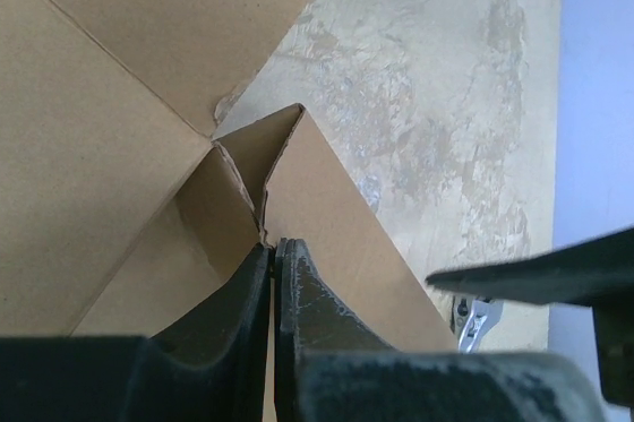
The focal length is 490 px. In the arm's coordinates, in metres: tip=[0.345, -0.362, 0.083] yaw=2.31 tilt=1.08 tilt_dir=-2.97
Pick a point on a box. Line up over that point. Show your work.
Box: pixel (48, 20)
Spot straight below the gripper: (208, 233)
Error right in the picture ≈ -0.063 m
Error up in the picture ≈ 0.057 m
Picture right, in the arm's axes = (cos(yaw), sin(yaw)) = (cos(2.31), sin(2.31)) = (-0.674, 0.739)
Picture up, in the arm's axes = (-sin(yaw), cos(yaw)) = (-0.739, -0.674)
Move = error right · picture right + error up · picture up = -0.063 · (-0.674, 0.739) + 0.057 · (-0.739, -0.674) = (0.000, -0.085) m
Goal = tip + move = (0.345, -0.362) + (0.000, -0.085) = (0.345, -0.447) m
Distance to move = √(0.000² + (-0.085)²) = 0.085 m
Lined up before the move (within 0.02 m)? 0.085 ≥ 0.02, so no
